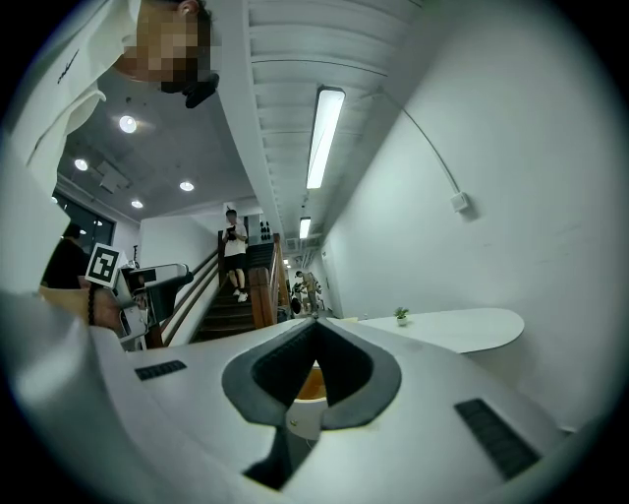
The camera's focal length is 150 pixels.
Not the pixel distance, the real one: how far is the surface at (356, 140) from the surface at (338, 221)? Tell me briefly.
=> Looks like 1.61 m.
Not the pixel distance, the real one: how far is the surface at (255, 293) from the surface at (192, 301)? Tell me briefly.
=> Looks like 1.79 m.
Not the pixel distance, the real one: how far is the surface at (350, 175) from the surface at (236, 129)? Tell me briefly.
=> Looks like 1.62 m.
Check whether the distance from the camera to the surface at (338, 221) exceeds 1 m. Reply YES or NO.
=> YES
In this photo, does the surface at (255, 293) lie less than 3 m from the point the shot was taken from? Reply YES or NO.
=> YES
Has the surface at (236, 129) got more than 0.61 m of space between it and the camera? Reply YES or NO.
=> YES
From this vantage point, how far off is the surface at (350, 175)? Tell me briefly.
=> 2.08 m.
